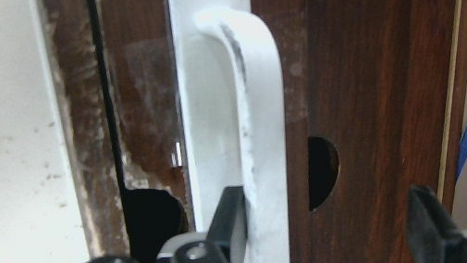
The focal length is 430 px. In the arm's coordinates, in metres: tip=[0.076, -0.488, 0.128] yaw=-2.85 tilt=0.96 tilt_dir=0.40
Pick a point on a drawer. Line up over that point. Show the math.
Drawer: pixel (382, 43)
Going straight down, the gripper lands at: (327, 202)
Offset right in the image ≈ -0.036 m, ignoring height (the point only appears right of the landing spot because of the viewpoint)
Offset up in the image ≈ 0.048 m
Image right, in the arm's axes = (cos(yaw), sin(yaw)) = (cos(-2.85), sin(-2.85)) = (-0.958, -0.287)
Image up, in the arm's axes = (-sin(yaw), cos(yaw)) = (0.287, -0.958)
Move = offset right × image right + offset up × image up = -0.036 × (-0.958, -0.287) + 0.048 × (0.287, -0.958) = (0.048, -0.036) m
Target = tip + move = (0.076, -0.488) + (0.048, -0.036) = (0.124, -0.524) m
Length of the move = √(0.048² + (-0.036)²) = 0.060 m
Lined up before the move (within 0.02 m)? 0.060 ≥ 0.02, so no
